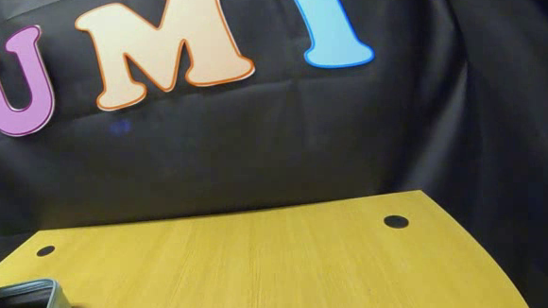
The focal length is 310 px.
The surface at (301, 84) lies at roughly 26.6 inches from the camera.
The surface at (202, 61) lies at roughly 25.1 inches from the camera.
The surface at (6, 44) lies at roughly 20.4 inches from the camera.
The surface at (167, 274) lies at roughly 19.5 inches from the camera.
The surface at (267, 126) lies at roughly 27.1 inches from the camera.
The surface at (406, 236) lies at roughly 22.5 inches from the camera.
